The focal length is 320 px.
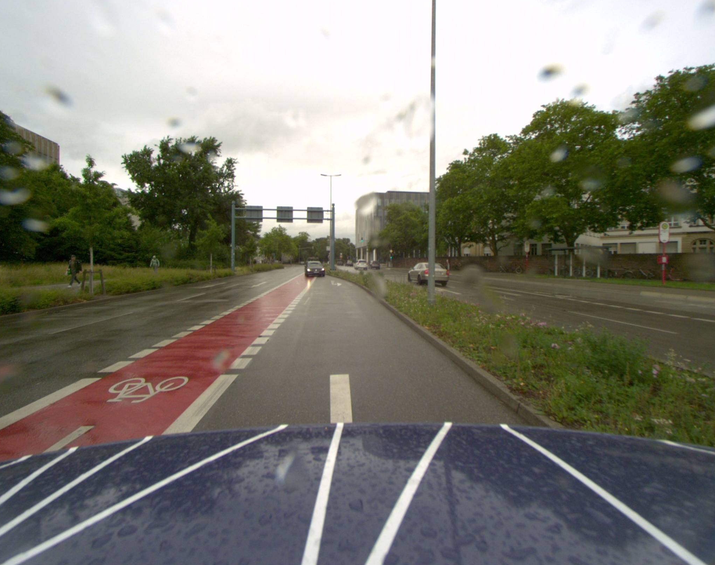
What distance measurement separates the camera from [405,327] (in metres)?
7.79

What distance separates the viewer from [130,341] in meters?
6.86

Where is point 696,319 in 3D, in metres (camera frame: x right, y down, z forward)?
(10.35, 1.11, 10.48)

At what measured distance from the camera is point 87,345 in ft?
21.6

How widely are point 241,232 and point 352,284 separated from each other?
4223cm

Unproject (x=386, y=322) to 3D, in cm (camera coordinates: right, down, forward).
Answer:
(73, 103, 857)

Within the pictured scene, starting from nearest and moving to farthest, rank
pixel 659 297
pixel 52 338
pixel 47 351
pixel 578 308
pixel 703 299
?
1. pixel 47 351
2. pixel 52 338
3. pixel 578 308
4. pixel 703 299
5. pixel 659 297

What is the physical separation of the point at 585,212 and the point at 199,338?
3318 centimetres

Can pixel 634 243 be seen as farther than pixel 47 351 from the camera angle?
Yes

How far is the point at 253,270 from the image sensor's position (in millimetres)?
39228

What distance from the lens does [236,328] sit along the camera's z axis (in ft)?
26.5

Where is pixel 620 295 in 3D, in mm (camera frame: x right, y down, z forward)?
(13502, 614, 17292)

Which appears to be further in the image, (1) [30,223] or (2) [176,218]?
(2) [176,218]

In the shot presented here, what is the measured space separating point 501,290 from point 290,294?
12285 millimetres

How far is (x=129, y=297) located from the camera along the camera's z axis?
47.0 feet

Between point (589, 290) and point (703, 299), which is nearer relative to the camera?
point (703, 299)

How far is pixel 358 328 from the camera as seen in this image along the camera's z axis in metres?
7.95

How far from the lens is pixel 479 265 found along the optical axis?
46.1m

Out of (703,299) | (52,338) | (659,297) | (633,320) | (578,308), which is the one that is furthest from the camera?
(659,297)

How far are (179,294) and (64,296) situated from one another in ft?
16.6

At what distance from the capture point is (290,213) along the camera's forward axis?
34210mm

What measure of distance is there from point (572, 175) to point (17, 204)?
42.9m

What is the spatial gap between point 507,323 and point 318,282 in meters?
18.0
